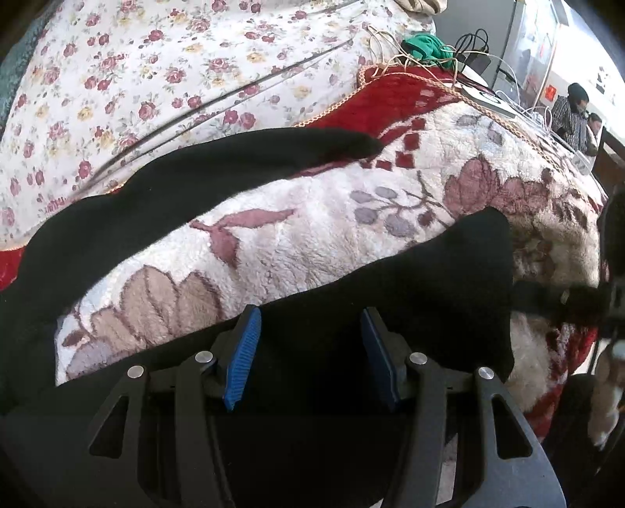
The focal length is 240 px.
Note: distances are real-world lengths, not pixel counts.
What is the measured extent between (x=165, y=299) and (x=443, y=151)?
0.32 metres

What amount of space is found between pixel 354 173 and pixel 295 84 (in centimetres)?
18.7

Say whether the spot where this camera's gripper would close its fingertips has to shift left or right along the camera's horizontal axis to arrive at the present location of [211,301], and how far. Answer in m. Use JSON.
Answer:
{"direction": "left", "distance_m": 0.056}

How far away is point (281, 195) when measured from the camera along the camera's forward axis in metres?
0.21

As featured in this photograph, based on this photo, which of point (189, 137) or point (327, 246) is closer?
point (327, 246)

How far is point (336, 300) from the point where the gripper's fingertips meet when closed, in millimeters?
18

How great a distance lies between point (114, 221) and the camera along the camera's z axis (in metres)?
0.15

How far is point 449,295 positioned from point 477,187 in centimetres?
17.2

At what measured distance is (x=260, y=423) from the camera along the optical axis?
9.0 cm

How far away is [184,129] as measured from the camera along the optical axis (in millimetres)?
254

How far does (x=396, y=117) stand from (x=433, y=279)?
0.26m

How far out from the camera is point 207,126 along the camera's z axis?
27.0cm

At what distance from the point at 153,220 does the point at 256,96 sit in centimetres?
23.4

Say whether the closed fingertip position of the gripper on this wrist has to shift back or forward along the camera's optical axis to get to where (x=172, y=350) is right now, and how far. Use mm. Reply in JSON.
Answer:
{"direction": "back", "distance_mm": 31}

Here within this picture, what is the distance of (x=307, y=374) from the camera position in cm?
10.7

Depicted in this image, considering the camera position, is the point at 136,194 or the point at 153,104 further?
the point at 153,104

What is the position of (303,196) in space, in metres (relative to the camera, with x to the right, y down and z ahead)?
(-0.005, -0.052, 0.208)

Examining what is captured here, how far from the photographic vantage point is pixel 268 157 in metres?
0.23

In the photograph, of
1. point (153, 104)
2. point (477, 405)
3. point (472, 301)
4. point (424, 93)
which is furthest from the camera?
point (424, 93)

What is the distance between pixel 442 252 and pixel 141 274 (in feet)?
0.69

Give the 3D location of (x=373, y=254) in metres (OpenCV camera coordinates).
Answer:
(0.046, -0.001, 0.169)

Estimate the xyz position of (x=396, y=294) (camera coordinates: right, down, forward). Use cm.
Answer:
(5.1, 2.3, 13.4)

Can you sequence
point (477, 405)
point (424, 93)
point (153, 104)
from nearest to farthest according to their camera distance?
point (477, 405) → point (153, 104) → point (424, 93)

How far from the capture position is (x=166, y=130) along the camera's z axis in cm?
24.1

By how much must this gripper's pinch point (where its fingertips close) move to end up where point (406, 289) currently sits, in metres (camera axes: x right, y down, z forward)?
(0.059, -0.014, 0.005)

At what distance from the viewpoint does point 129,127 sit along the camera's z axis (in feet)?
0.70

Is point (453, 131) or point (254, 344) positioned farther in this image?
point (453, 131)
